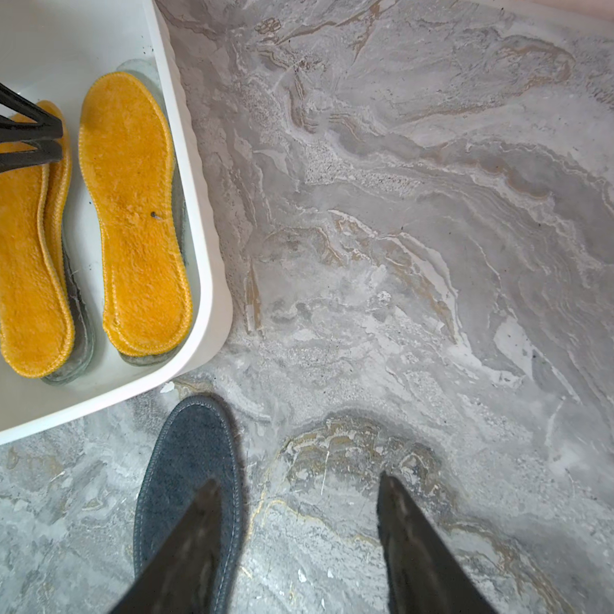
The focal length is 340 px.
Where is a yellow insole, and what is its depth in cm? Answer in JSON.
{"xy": [124, 131], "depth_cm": 27.9}
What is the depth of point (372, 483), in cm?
23.1
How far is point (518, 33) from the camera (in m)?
0.262
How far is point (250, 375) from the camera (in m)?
0.262
